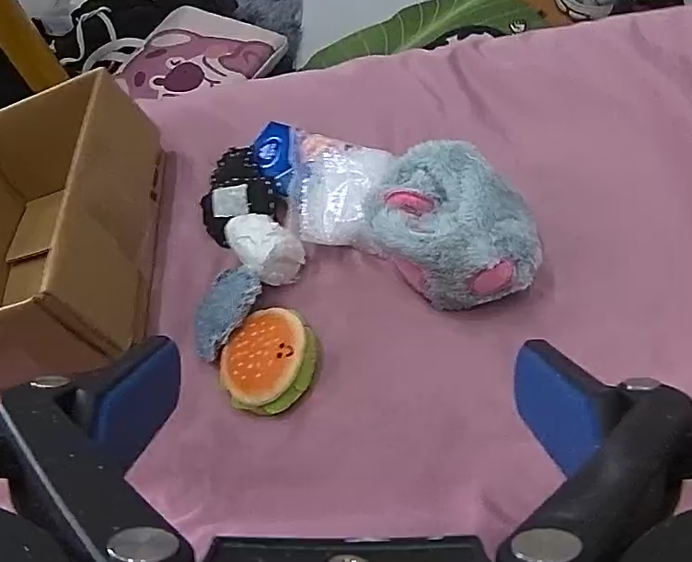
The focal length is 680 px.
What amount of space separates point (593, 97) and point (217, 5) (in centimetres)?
109.7

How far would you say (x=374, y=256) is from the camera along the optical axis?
15.68 inches

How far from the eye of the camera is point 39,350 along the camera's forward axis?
36.0 cm

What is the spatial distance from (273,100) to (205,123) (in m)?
0.056

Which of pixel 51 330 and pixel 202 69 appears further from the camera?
pixel 202 69

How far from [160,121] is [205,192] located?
9.5cm

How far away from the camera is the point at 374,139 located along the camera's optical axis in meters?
0.445

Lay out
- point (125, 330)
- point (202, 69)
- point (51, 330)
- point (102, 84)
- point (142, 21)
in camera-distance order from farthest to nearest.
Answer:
1. point (142, 21)
2. point (202, 69)
3. point (102, 84)
4. point (125, 330)
5. point (51, 330)

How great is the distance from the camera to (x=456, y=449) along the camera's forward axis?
320 mm

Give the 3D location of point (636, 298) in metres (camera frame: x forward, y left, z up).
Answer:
(0.328, -0.147, -0.012)

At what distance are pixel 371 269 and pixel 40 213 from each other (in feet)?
0.931

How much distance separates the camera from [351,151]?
1.335ft

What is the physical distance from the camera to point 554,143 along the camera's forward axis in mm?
395

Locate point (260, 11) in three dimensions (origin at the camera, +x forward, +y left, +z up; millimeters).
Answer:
(1318, 176, 547)

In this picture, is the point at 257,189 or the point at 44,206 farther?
the point at 44,206

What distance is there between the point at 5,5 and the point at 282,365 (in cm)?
95.4

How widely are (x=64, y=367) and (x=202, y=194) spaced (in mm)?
160

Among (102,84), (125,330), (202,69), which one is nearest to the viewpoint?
(125,330)

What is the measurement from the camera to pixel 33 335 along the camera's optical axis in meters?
0.346

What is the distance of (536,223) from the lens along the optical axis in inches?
14.68

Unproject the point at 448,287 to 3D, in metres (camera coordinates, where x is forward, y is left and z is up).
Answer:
(0.337, -0.050, -0.004)

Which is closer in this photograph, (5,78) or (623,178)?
(623,178)

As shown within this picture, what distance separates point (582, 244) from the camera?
1.165 feet
